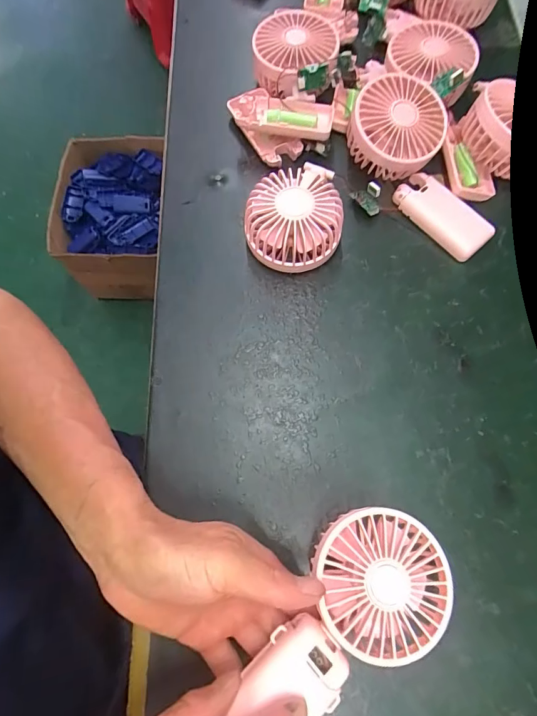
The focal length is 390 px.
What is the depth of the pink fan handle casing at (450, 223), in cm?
36.9
